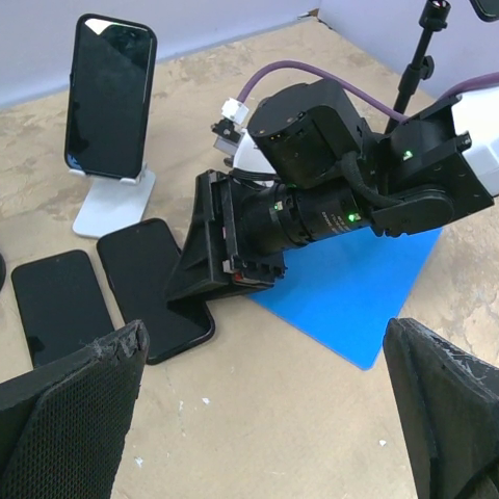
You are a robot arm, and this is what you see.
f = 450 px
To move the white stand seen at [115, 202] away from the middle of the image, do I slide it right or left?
Left.

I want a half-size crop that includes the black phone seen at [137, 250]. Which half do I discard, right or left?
Right.

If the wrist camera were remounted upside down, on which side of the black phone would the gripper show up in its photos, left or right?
Left.

